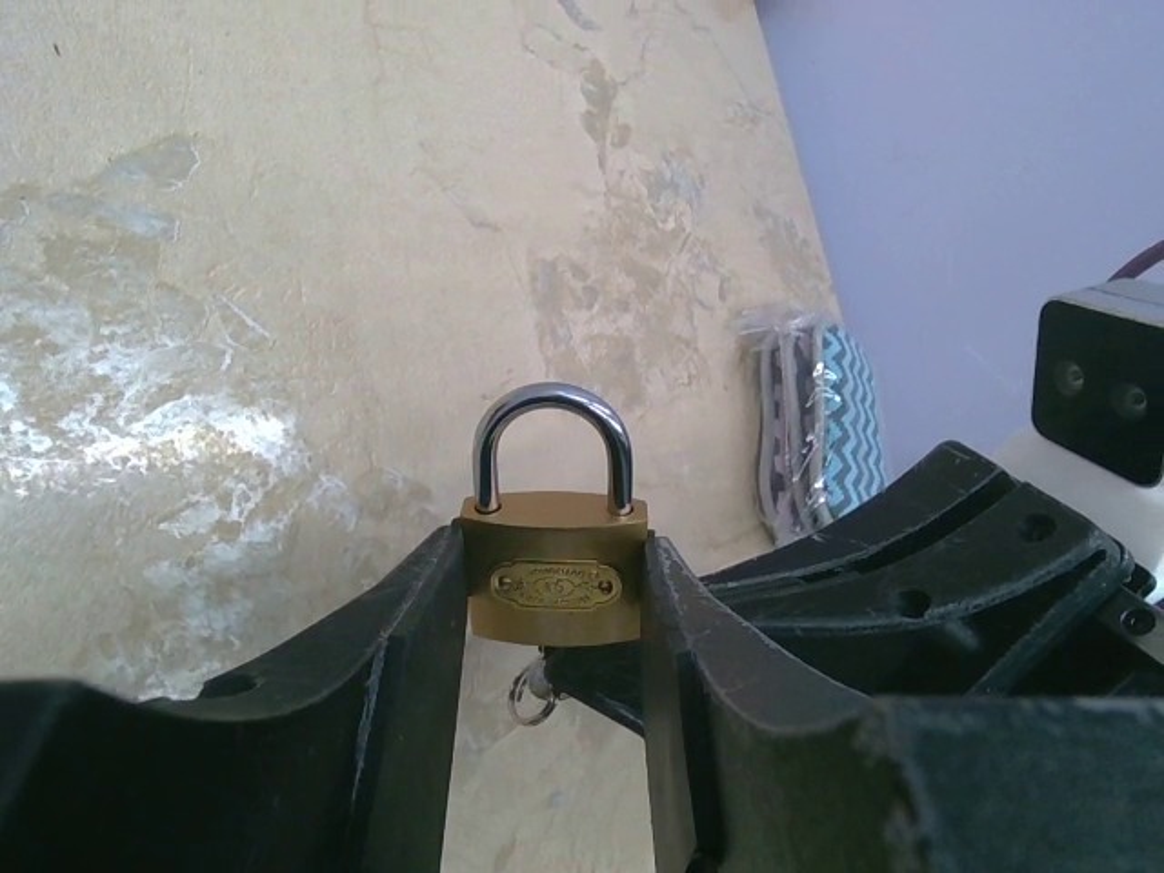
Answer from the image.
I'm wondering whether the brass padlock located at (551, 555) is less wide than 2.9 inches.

yes

